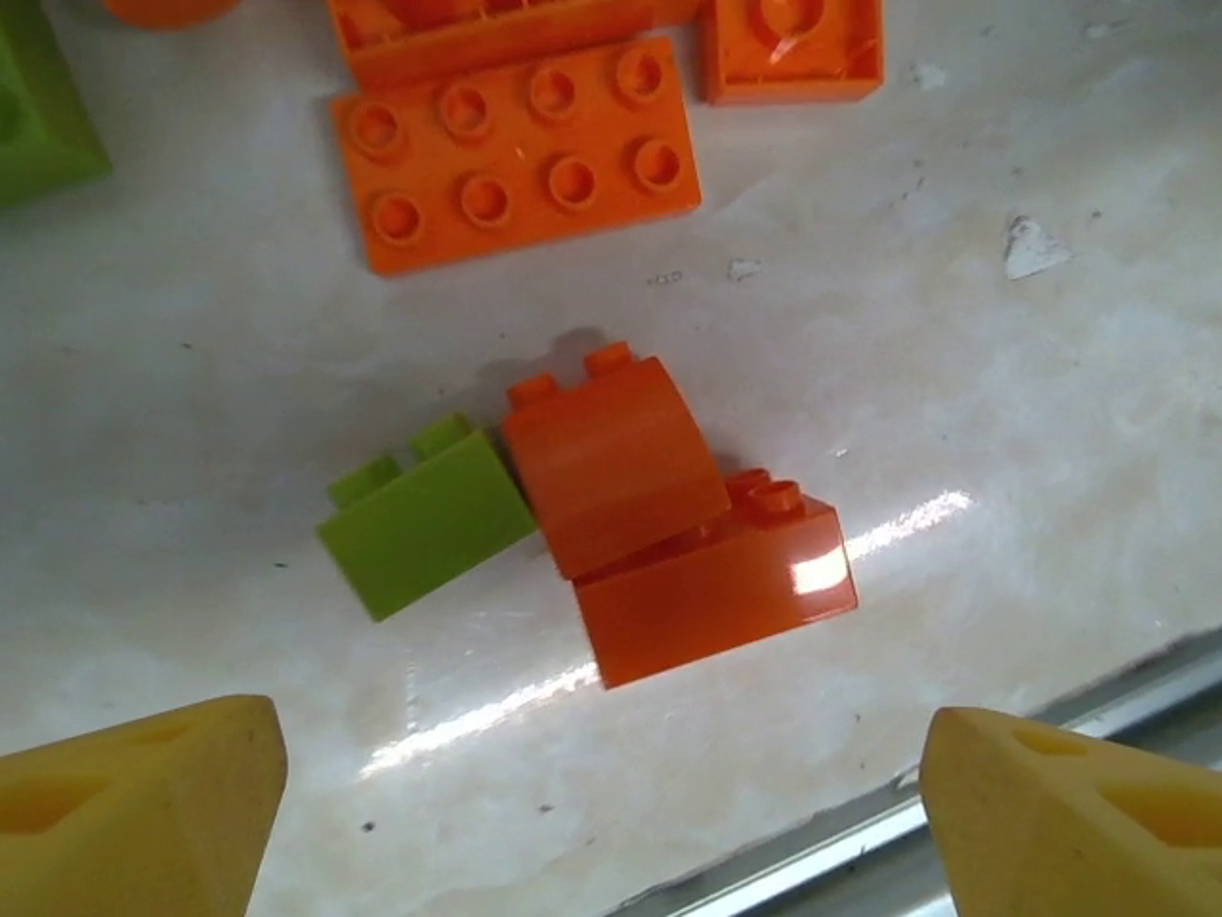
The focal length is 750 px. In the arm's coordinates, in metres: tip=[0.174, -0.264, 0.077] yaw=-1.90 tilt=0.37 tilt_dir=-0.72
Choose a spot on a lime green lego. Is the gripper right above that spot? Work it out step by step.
Lime green lego: at (409, 530)
Where the gripper would land: (557, 593)
Error right in the picture ≈ -0.027 m
Error up in the picture ≈ 0.020 m
Picture right, in the arm's axes = (cos(yaw), sin(yaw)) = (cos(-1.90), sin(-1.90)) = (-0.323, -0.946)
Picture up, in the arm's axes = (-sin(yaw), cos(yaw)) = (0.946, -0.323)
Move = error right × picture right + error up × picture up = -0.027 × (-0.323, -0.946) + 0.020 × (0.946, -0.323) = (0.028, 0.019) m
Goal = tip + move = (0.174, -0.264) + (0.028, 0.019) = (0.202, -0.245) m
Length of the move = √(0.028² + 0.019²) = 0.034 m
Lined up (within 0.02 m)? 0.034 ≥ 0.02, so no
